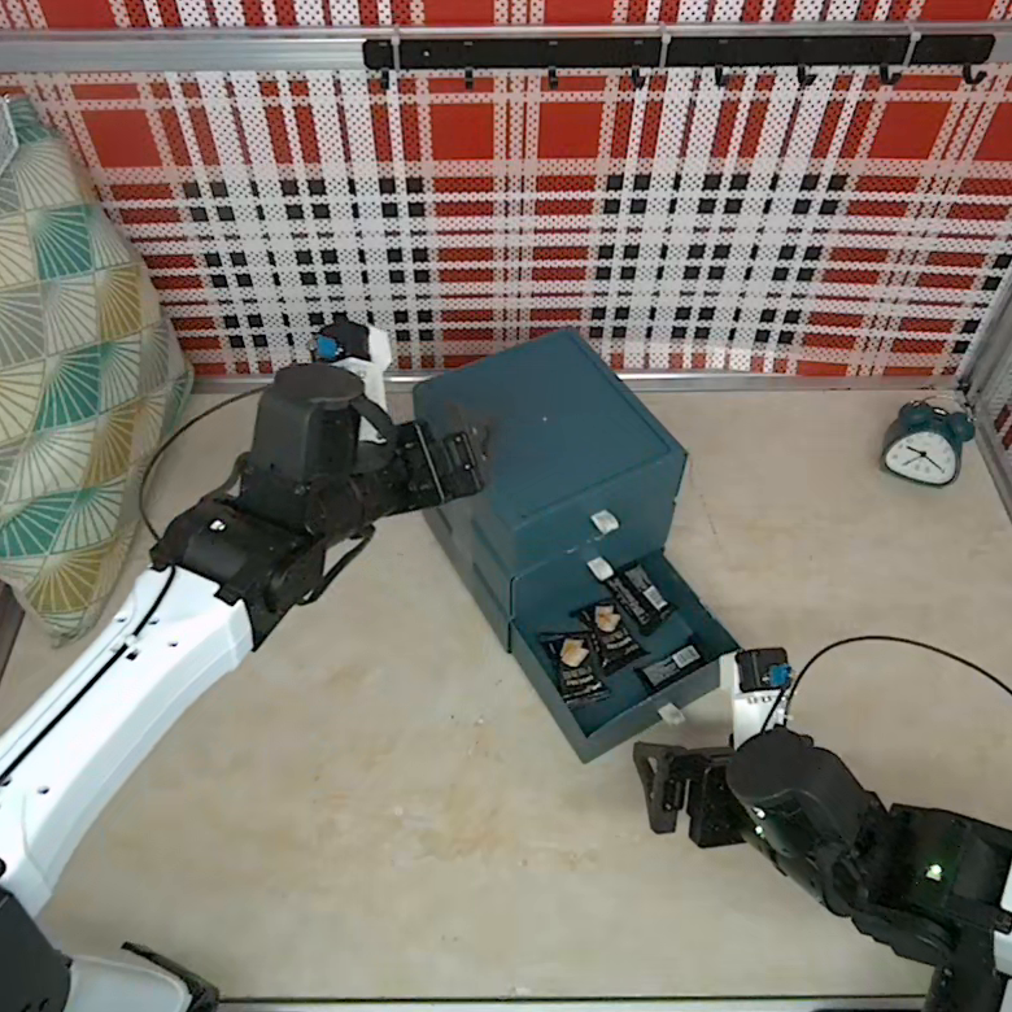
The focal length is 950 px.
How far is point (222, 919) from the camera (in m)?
0.832
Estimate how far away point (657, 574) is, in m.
1.003
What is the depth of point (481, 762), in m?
0.921
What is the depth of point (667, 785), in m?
0.707
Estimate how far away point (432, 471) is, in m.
0.677
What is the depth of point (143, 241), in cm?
112.9
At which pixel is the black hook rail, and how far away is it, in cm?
(806, 53), 90.3 cm
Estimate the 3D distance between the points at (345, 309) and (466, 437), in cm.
59.0
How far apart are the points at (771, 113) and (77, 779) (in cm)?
90.8
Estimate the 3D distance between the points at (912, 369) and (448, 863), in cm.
87.7
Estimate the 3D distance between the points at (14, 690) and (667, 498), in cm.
68.6
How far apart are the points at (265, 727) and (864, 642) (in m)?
0.564
